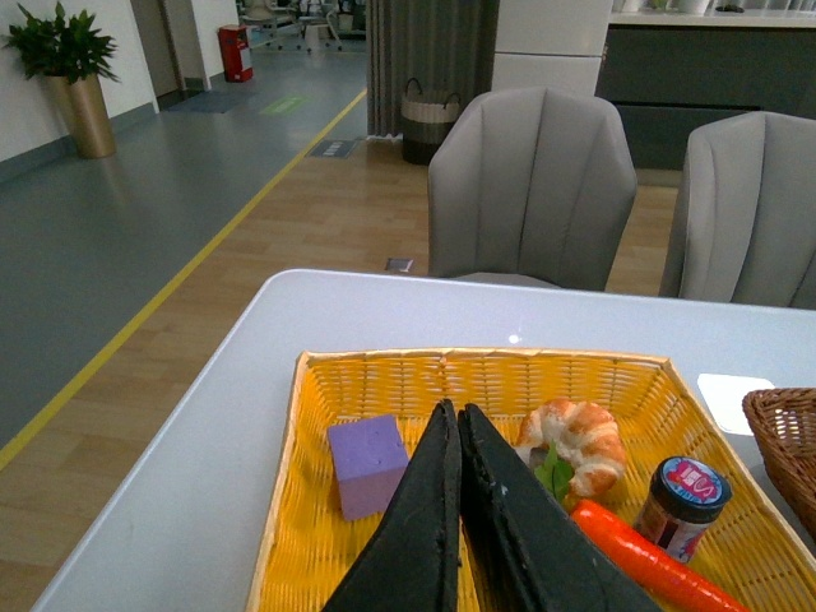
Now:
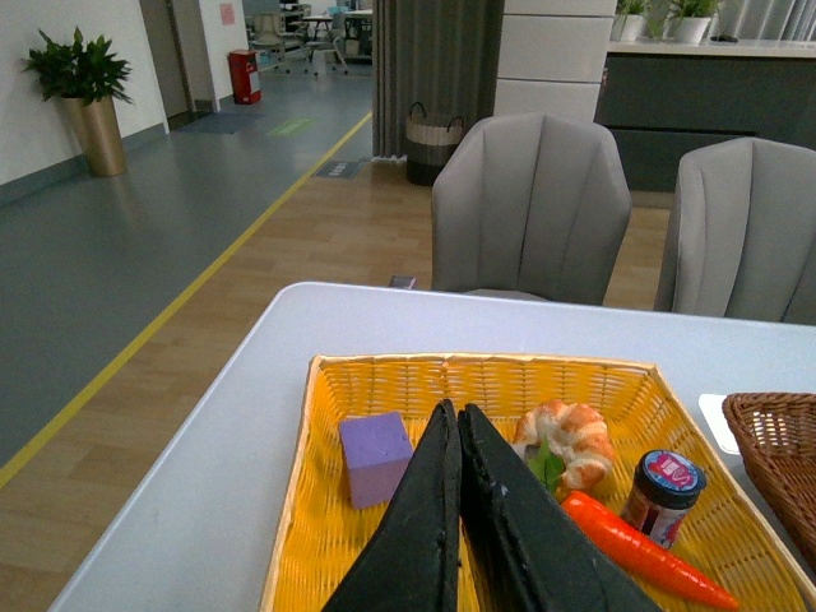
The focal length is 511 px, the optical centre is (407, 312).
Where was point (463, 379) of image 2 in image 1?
[462, 375]
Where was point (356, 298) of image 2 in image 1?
[348, 286]
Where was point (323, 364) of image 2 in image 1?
[311, 361]
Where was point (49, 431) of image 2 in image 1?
[38, 422]
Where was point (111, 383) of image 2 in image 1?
[102, 371]
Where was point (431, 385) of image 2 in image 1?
[428, 382]
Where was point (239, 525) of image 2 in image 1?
[221, 539]
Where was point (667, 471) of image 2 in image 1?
[688, 481]
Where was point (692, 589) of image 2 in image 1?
[715, 609]
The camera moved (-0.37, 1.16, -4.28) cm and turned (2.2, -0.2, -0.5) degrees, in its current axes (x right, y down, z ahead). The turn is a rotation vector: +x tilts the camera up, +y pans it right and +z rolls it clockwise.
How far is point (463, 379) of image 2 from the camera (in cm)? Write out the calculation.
Match in image 1: (462, 375)
Lens distortion: small
Without the rotation = (462, 375) rotated by (-2.2, 0.2, 0.5) degrees = (463, 396)
Disparity in y = 396 - 379 = 17 px
Pixels from centre = 396 - 312 = 84 px
Depth = (focal length × move down - pixels from centre × move ahead) / disparity = (511 × 1.16 - 84 × (-4.28)) / 17 = (592.76 - (-359.52)) / 17 = 952.28 / 17 = 56.0 cm
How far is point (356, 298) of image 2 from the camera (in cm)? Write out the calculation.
Match in image 1: (348, 286)
Lens distortion: small
Without the rotation = (348, 286) rotated by (-2.2, 0.2, 0.5) degrees = (350, 305)
Disparity in y = 305 - 298 = 7 px, too small to triangulate
Depth by eye ≈ 84.5 cm
